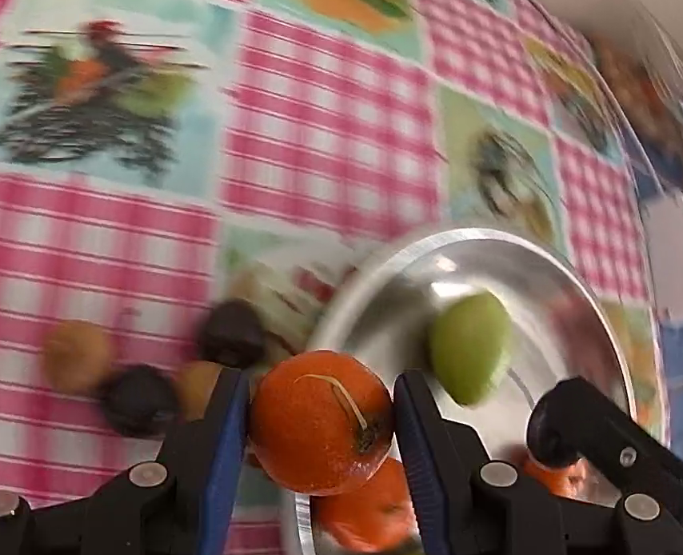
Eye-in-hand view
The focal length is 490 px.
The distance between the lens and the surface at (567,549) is 6.7 cm.
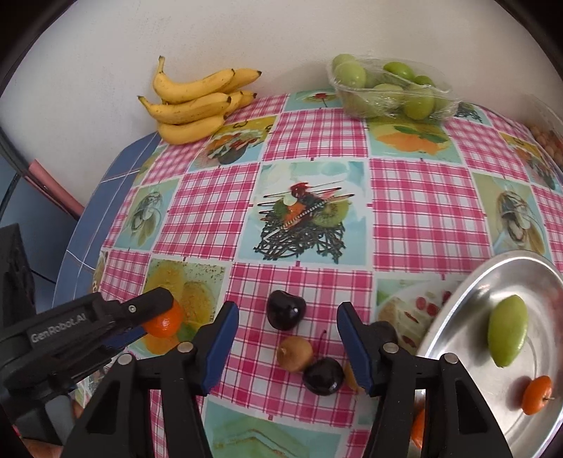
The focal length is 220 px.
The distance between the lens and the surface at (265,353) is 15.6 cm.
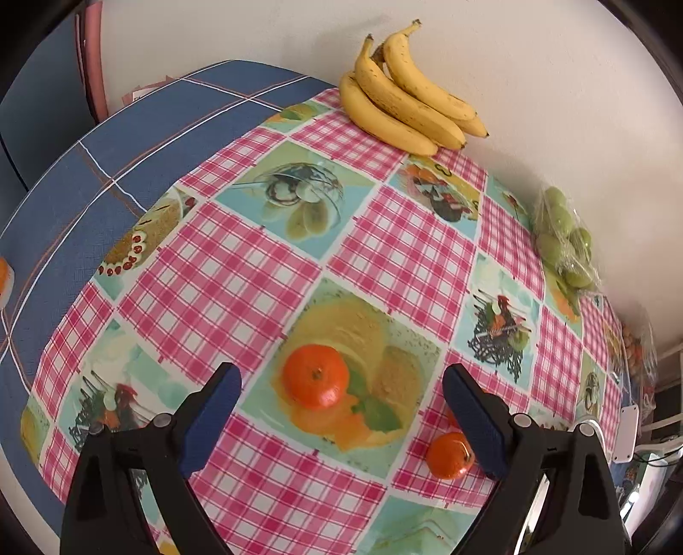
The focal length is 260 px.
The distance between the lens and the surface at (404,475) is 15.7 cm.
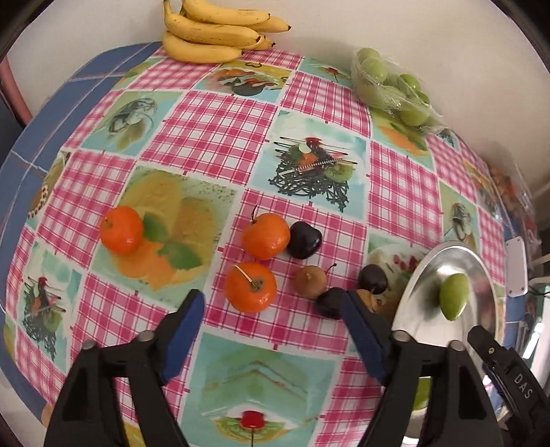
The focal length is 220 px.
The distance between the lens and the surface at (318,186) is 21.1 cm.
